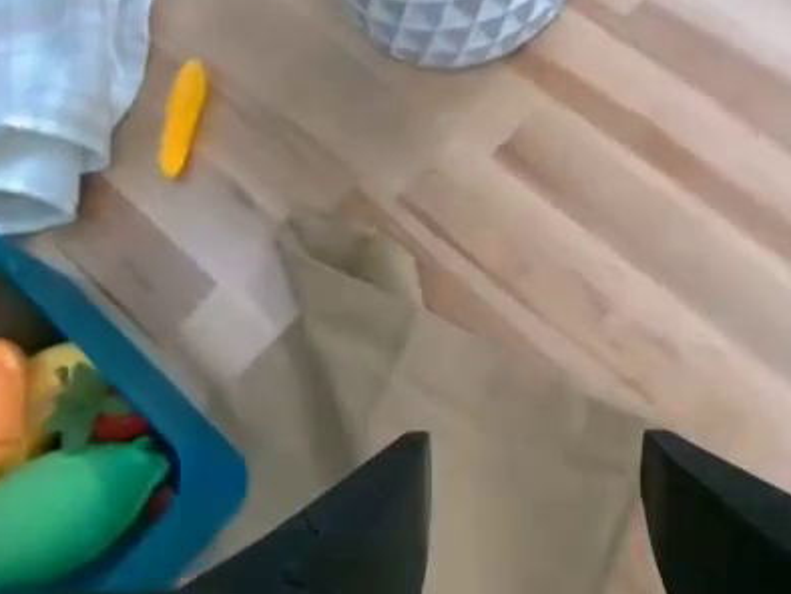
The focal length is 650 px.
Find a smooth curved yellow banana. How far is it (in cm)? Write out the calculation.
Location: (185, 101)
Endpoints: (164, 174), (198, 61)
Apparent span = sqrt((198 - 164)^2 + (174 - 61)^2) = 118 px
True span: about 6.3 cm
Distance from the camera = focal length * true span / apparent span = 650 * 6.3 / 118 = 34.7 cm
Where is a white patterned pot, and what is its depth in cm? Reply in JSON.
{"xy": [440, 25], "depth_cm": 29.2}
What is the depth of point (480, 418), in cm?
28.9
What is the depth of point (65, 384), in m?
0.280
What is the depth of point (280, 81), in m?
0.342
